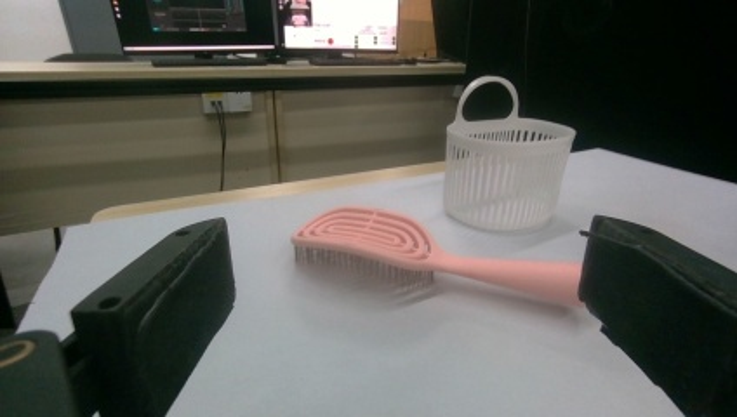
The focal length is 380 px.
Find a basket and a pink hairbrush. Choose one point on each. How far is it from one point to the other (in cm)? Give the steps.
Basket: pixel (508, 152), depth ≈ 33.7 cm
Pink hairbrush: pixel (367, 238), depth ≈ 29.5 cm
Offset across the image ≈ 14.6 cm
Depth offset = 33.7 - 29.5 = 4.2 cm
Total distance = sqrt(offset across the image^2 + depth offset^2) = sqrt(14.6^2 + 4.2^2) = 15.2 cm
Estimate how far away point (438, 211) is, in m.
0.426
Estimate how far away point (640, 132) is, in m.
1.278
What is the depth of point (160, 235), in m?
0.357
